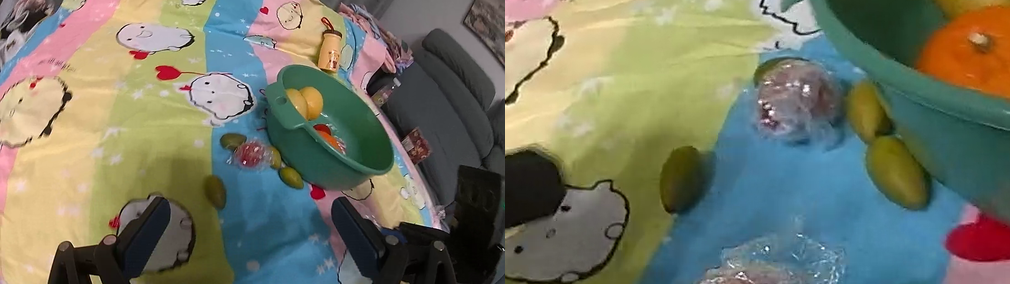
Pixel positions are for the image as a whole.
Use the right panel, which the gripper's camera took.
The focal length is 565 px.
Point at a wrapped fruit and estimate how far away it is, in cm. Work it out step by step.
Pixel: (797, 103)
Edge pixels: (755, 99), (844, 99)
Apparent size = 844 - 755 = 89 px
Physical size ≈ 3.7 cm
Depth = focal length * physical size / apparent size = 565 * 3.7 / 89 = 23.5 cm
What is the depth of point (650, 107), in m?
0.30
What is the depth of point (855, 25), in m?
0.18
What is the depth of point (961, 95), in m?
0.11
